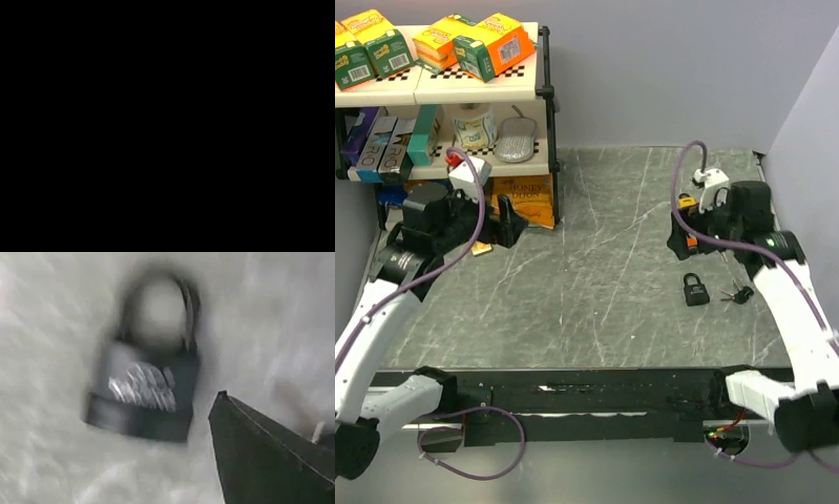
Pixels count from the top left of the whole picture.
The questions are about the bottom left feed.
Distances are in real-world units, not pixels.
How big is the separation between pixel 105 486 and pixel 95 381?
0.08 meters

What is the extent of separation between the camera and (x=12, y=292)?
0.866 ft

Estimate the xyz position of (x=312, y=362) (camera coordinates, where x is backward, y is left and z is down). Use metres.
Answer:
(-0.286, -0.075, -0.008)

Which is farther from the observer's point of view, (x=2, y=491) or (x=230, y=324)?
(x=2, y=491)

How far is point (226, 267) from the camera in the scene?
0.26 meters

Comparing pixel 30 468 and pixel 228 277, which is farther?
pixel 30 468

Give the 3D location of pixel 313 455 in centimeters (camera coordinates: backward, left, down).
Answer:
(-10.3, -2.7, 1.4)

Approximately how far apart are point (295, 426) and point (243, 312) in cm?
7.3

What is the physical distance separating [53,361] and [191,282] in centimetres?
8.7

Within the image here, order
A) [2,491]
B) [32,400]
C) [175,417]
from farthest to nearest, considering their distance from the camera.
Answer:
[2,491], [32,400], [175,417]

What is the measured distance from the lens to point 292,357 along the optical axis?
0.28 metres

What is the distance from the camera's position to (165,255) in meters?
0.26

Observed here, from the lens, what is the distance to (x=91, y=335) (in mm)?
275

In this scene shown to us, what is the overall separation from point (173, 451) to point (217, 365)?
58 mm

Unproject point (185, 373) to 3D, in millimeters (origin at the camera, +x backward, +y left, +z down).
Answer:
(-259, -8, -3)

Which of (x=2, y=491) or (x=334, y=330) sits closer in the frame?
(x=334, y=330)

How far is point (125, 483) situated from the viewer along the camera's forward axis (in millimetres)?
311

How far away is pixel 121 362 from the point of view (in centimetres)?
25.8

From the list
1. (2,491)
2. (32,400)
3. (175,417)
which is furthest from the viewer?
(2,491)

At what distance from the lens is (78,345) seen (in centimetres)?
27.7

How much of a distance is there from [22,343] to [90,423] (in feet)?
0.19

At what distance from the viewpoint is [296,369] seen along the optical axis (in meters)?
0.29

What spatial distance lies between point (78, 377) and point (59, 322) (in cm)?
3.3
